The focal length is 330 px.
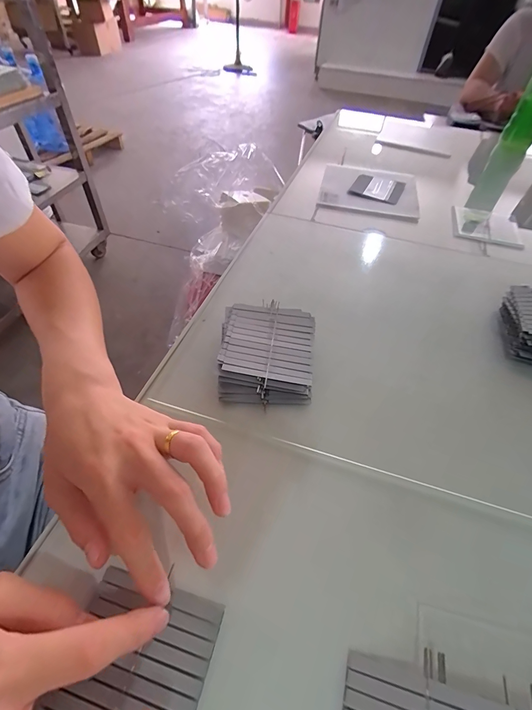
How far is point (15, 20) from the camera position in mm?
1070

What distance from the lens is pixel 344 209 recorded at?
529 mm

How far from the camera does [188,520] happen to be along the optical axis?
0.19 meters

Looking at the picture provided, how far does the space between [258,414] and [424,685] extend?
186 mm

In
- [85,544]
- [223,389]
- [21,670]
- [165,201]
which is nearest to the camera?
[21,670]

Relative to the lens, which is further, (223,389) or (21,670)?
(223,389)

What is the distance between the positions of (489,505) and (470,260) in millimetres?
347

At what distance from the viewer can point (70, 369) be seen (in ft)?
0.83

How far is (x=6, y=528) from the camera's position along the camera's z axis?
0.30 m

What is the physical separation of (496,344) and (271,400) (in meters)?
0.26

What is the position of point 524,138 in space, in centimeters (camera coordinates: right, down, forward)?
(60.7, -50.5, 78.2)

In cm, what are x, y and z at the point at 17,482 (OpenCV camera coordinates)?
(-24.3, 12.5, 32.7)

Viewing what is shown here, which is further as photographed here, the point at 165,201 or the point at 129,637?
the point at 165,201

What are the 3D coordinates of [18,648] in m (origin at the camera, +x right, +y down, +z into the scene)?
(-0.109, 0.128, 0.146)

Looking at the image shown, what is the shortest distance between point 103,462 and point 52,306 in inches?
7.02

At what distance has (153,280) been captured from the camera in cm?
155.1

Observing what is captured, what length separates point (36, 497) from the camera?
0.34 metres

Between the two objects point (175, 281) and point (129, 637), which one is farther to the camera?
point (175, 281)

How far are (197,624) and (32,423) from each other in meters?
0.31

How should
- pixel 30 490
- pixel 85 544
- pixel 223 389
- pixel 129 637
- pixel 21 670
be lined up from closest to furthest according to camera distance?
pixel 21 670 → pixel 129 637 → pixel 85 544 → pixel 223 389 → pixel 30 490

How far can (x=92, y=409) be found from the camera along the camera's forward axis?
0.751 ft

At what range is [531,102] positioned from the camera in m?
0.74

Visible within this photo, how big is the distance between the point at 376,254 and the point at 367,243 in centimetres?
2.8
